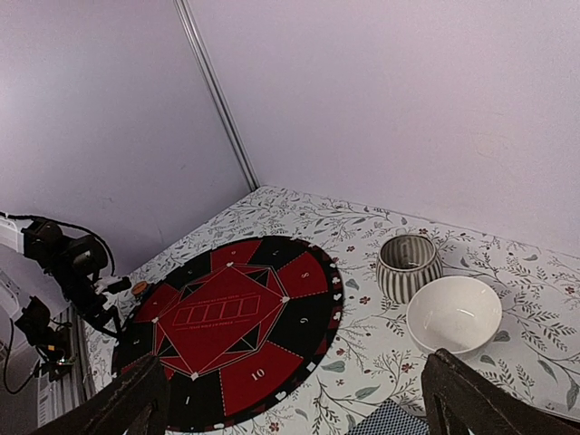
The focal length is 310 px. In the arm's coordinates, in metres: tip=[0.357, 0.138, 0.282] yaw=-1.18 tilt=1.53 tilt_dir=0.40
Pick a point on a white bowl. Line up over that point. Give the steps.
White bowl: pixel (454, 314)
Where the gripper would land: below the picture
Gap right in the picture ≈ 0.142 m
Gap up in the picture ≈ 0.186 m
Picture right, in the arm's axes = (cos(yaw), sin(yaw)) = (cos(-1.18), sin(-1.18)) = (0.381, -0.925)
Picture up, in the arm's axes = (-sin(yaw), cos(yaw)) = (0.925, 0.381)
Move = gap right × picture right + gap up × picture up = 0.142 × (0.381, -0.925) + 0.186 × (0.925, 0.381) = (0.226, -0.060) m
Target = tip + move = (0.357, 0.138) + (0.226, -0.060) = (0.583, 0.078) m
Distance to move = √(0.226² + (-0.060)²) = 0.234 m
Lined up before moving (within 0.02 m)? 0.234 ≥ 0.02, so no
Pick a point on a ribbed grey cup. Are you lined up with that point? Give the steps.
Ribbed grey cup: pixel (418, 271)
Where the gripper would land: below the picture
Gap right in the picture ≈ 0.111 m
Gap up in the picture ≈ 0.242 m
Picture right, in the arm's axes = (cos(yaw), sin(yaw)) = (cos(-1.18), sin(-1.18)) = (0.381, -0.925)
Picture up, in the arm's axes = (-sin(yaw), cos(yaw)) = (0.925, 0.381)
Move = gap right × picture right + gap up × picture up = 0.111 × (0.381, -0.925) + 0.242 × (0.925, 0.381) = (0.266, -0.010) m
Target = tip + move = (0.357, 0.138) + (0.266, -0.010) = (0.623, 0.128) m
Distance to move = √(0.266² + (-0.010)²) = 0.266 m
Lined up (within 0.02 m)? 0.266 ≥ 0.02, so no
